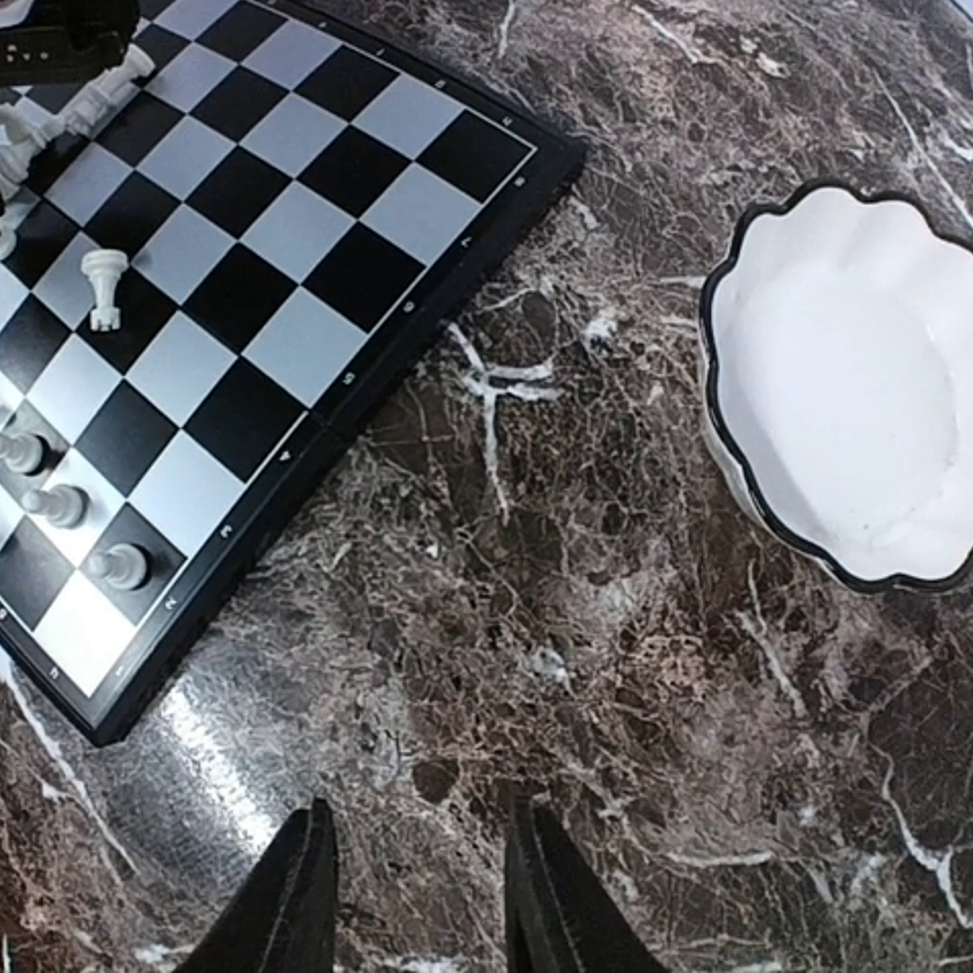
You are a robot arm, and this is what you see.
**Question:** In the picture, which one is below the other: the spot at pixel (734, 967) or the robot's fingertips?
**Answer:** The spot at pixel (734, 967).

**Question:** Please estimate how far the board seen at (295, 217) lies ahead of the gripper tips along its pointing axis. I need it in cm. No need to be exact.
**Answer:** 20cm.

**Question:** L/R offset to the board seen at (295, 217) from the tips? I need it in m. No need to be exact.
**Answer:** Left 0.05m.

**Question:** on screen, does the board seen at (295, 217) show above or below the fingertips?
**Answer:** Above.

